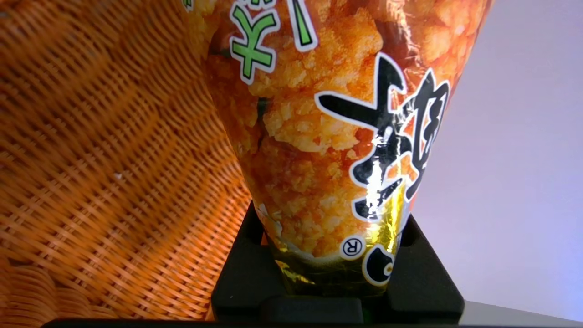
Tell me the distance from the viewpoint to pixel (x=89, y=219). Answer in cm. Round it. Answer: That's 18 centimetres.
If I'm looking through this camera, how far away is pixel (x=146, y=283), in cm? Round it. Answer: Approximately 20 centimetres.
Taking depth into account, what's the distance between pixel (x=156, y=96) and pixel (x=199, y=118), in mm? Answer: I'd say 32 millimetres.
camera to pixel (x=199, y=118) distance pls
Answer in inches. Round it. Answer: I'd say 9 inches.
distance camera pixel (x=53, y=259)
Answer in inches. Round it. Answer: Somewhere near 6 inches.
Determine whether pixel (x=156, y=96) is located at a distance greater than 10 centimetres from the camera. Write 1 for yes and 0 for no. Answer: 1
